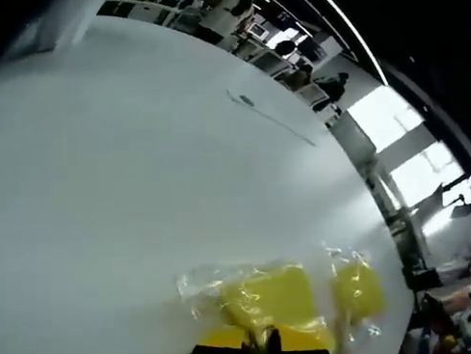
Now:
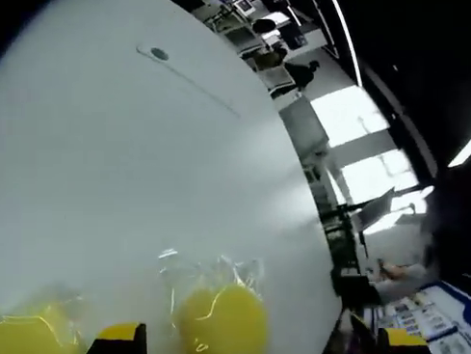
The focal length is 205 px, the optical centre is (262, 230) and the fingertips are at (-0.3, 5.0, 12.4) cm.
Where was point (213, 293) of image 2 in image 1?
[355, 266]
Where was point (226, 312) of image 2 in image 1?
[364, 277]
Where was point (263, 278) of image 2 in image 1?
[372, 262]
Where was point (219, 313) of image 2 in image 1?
[361, 277]
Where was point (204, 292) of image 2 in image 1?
[350, 265]
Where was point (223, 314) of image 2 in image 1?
[363, 279]
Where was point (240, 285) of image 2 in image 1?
[364, 264]
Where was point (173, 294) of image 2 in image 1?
[334, 267]
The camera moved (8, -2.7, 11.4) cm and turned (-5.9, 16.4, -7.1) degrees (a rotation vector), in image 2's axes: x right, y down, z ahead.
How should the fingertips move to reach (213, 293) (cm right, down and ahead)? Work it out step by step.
In image 1: (355, 266)
Lens distortion: too large to triangulate
Depth ≈ 15.2 cm
Right of the camera ≈ -3.9 cm
Down from the camera ≈ 4.9 cm
From the fingertips = (right, down, depth) − fingertips = (-3.9, 4.9, 15.2) − (-0.3, 5.0, 12.4) = (-3.6, -0.1, 2.8) cm
Would the fingertips close on that exact spot? no
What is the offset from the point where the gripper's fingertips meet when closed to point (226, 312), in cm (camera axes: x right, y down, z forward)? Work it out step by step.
In image 1: (364, 277)
Lens distortion: too large to triangulate
Depth ≈ 15.1 cm
Right of the camera ≈ -2.8 cm
Down from the camera ≈ 6.4 cm
From the fingertips = (right, down, depth) − fingertips = (-2.8, 6.4, 15.1) − (-0.3, 5.0, 12.4) = (-2.5, 1.4, 2.7) cm
Would the fingertips close on that exact spot? no
